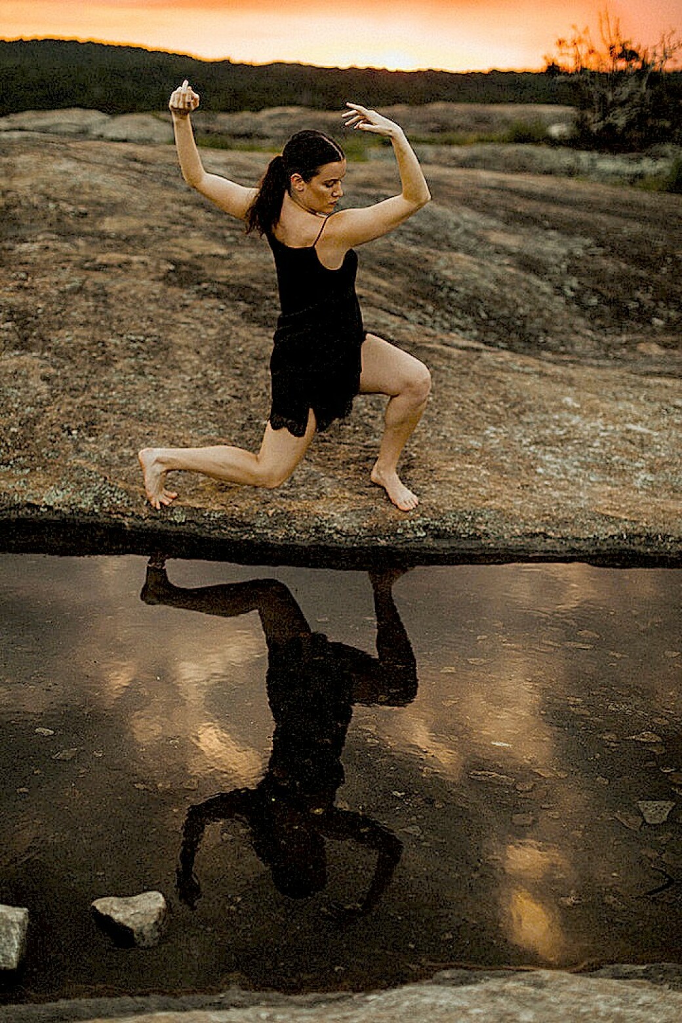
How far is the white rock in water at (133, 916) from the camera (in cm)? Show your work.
Endpoints: (91, 909), (167, 909)
Actual size ≈ 15.9 cm
Size in pixels = 167 - 91 = 76 px
Focal length ≈ 1010 px
Depth = focal length * actual size / size in pixels = 1010 * 15.9 / 76 = 211.3 cm
